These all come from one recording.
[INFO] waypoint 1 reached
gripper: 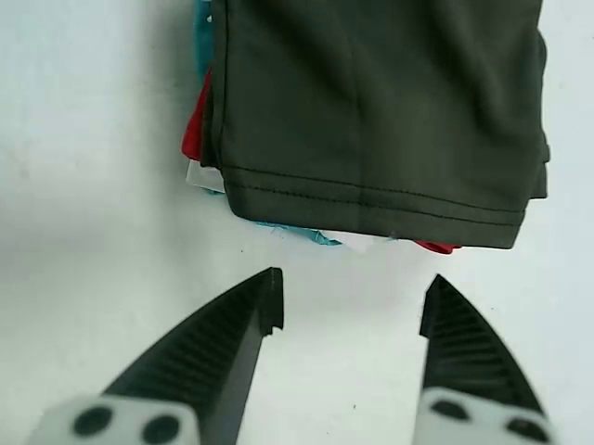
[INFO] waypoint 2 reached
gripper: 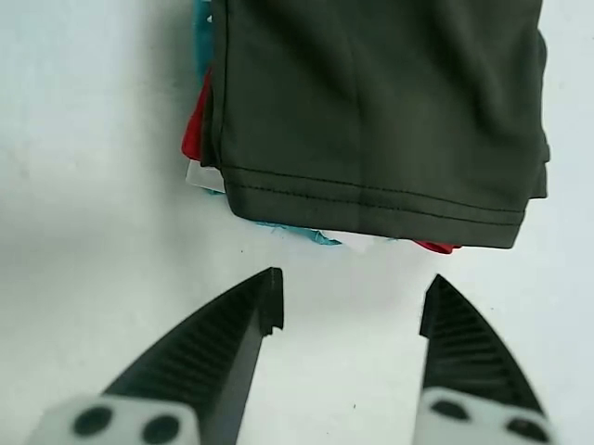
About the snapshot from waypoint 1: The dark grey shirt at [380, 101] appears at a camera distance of 150 millimeters.
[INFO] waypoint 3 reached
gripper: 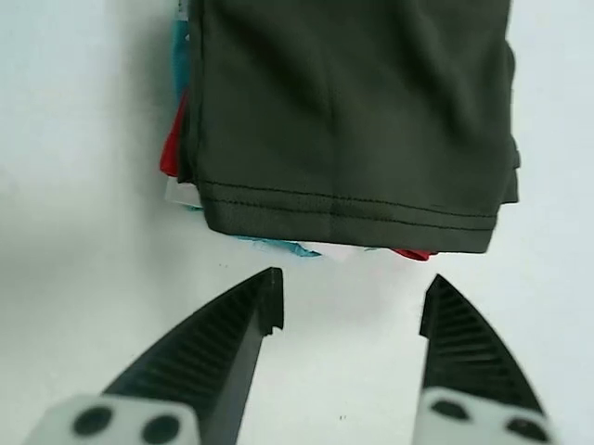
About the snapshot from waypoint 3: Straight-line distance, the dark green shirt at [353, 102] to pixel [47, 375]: 198 millimeters.
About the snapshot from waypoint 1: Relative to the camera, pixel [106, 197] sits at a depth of 217 millimeters.
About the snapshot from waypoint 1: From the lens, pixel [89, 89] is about 217 millimeters away.
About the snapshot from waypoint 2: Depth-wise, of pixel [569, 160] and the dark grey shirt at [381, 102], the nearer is the dark grey shirt at [381, 102].
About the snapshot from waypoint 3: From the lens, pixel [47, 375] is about 209 millimeters away.
